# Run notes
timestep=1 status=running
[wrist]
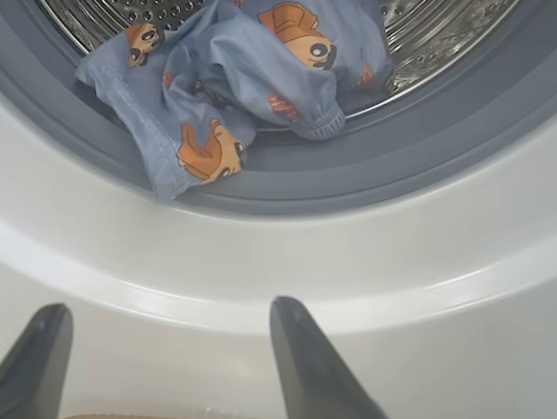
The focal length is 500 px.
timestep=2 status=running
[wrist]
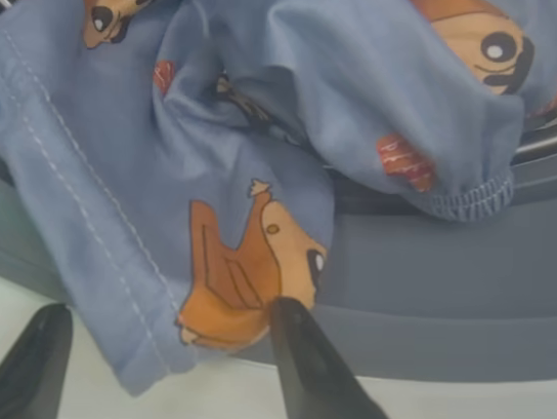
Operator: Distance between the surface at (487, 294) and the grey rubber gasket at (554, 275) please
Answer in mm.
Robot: 18 mm
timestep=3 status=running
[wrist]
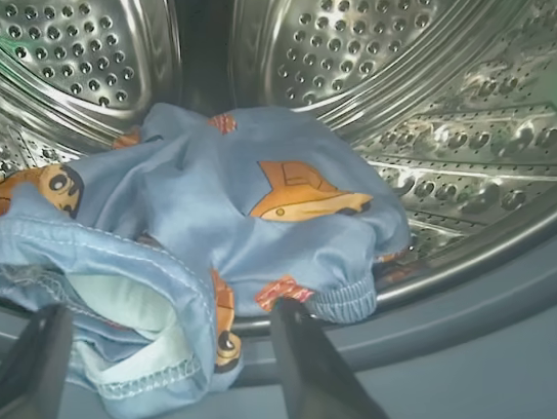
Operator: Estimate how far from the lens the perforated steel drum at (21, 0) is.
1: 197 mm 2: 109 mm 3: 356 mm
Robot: 3: 356 mm
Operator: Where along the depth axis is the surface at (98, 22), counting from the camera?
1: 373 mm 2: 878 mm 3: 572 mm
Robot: 1: 373 mm
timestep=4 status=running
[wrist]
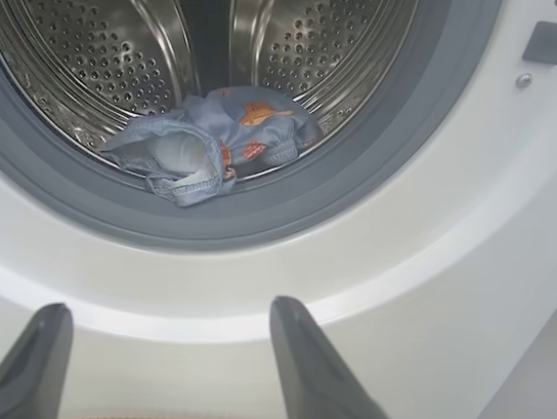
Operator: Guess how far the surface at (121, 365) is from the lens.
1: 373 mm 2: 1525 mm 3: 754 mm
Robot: 1: 373 mm
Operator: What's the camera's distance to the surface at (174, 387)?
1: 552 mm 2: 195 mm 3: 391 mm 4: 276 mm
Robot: 3: 391 mm
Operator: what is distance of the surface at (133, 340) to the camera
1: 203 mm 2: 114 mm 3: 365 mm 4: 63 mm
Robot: 3: 365 mm
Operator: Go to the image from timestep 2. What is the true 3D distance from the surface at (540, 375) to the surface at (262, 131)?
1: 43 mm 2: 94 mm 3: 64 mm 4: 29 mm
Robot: 2: 94 mm
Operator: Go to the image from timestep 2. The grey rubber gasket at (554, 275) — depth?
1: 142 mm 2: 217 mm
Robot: 1: 142 mm
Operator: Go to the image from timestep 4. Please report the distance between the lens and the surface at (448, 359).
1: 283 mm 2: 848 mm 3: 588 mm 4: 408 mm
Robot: 4: 408 mm
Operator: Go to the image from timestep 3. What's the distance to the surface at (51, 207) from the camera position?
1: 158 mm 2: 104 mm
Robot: 1: 158 mm
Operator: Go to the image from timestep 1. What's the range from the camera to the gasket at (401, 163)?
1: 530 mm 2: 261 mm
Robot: 2: 261 mm
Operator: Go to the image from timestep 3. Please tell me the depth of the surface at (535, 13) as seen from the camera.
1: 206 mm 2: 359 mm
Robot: 2: 359 mm
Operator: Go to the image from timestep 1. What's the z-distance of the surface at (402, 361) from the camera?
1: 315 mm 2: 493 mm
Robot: 1: 315 mm
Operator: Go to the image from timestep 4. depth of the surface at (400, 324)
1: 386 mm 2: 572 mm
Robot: 1: 386 mm
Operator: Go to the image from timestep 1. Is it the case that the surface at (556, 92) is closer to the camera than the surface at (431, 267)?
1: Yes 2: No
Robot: 1: Yes
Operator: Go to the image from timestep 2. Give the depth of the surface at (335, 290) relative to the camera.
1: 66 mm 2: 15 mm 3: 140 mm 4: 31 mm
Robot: 3: 140 mm
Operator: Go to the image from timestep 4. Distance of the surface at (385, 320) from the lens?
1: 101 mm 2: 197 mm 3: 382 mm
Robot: 3: 382 mm
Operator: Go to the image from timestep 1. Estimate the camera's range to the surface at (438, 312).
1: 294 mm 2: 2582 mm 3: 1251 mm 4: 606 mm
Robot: 1: 294 mm
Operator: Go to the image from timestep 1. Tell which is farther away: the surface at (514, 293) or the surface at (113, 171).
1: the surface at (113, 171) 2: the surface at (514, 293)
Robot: 2: the surface at (514, 293)
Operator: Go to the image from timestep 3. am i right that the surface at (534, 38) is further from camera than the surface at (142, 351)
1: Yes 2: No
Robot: 1: Yes
